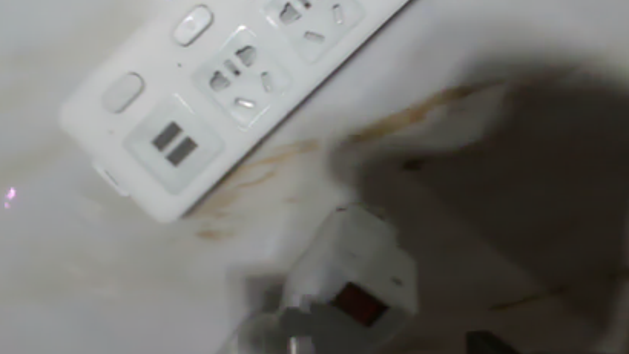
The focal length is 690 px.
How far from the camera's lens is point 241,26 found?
29.5 centimetres

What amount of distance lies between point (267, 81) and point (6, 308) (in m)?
0.174

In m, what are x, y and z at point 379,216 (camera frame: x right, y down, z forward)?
(0.032, 0.020, 0.342)

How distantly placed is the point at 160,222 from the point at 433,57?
0.504 feet

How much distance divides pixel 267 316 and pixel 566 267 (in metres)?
0.150

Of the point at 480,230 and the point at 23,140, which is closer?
the point at 23,140

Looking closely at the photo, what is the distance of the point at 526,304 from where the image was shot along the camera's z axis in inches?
13.92

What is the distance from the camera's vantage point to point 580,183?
1.139 feet

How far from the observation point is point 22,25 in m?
0.319

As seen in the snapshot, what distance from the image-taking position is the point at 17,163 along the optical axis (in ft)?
1.073

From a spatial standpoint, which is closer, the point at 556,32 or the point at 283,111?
the point at 283,111

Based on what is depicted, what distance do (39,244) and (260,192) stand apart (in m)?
0.111

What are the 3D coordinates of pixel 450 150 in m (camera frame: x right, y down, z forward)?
(0.066, -0.013, 0.341)

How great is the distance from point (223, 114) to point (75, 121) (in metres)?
0.063

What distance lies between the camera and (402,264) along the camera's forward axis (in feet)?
0.967

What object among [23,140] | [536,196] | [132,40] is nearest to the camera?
[132,40]

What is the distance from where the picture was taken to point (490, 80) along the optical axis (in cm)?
33.8

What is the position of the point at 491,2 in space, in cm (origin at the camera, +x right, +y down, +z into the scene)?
(8.2, -8.2, 33.3)

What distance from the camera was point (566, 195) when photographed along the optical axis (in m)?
0.348

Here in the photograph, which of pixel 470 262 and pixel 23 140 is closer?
pixel 23 140

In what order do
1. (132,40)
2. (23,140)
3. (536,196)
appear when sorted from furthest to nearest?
(536,196)
(23,140)
(132,40)

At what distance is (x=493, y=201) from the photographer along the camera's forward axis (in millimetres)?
346

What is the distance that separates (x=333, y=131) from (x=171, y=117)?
0.265ft
